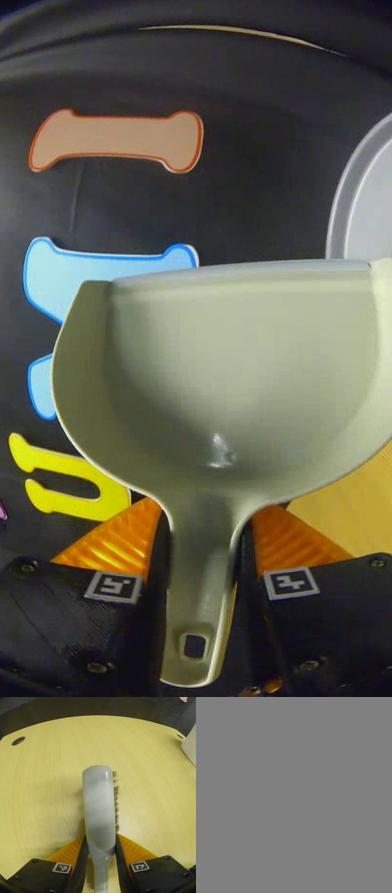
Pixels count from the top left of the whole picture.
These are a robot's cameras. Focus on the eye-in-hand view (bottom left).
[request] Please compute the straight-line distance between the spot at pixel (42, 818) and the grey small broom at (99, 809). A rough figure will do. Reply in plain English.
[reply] The grey small broom at (99, 809) lies at a distance from the spot at pixel (42, 818) of about 11 cm.
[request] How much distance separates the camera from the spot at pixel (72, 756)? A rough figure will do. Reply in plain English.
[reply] The camera is separated from the spot at pixel (72, 756) by 21 cm.
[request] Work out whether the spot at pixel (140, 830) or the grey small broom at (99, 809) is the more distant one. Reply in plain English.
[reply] From the camera's viewpoint, the farther of the spot at pixel (140, 830) and the grey small broom at (99, 809) is the spot at pixel (140, 830).
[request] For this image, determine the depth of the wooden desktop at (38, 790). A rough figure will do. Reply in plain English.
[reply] The distance from the camera to the wooden desktop at (38, 790) is 17 cm.
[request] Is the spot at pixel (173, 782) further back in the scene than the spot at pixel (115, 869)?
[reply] Yes
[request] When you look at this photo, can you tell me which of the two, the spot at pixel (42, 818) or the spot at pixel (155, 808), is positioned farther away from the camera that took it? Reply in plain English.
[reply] When the spot at pixel (42, 818) and the spot at pixel (155, 808) are compared by camera distance, the farther is the spot at pixel (155, 808).
